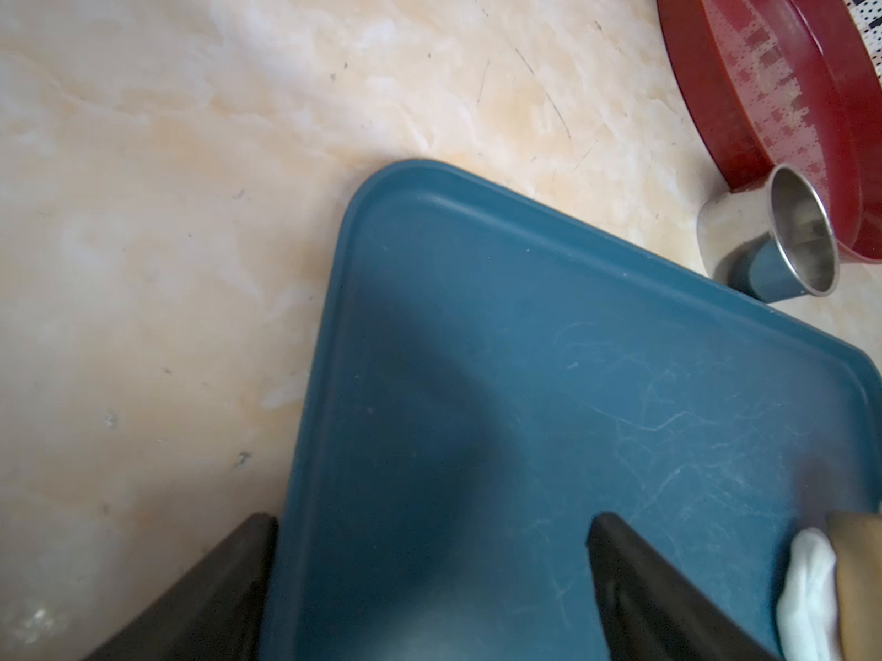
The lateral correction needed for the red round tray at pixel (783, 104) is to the right.
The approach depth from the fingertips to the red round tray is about 286 mm.
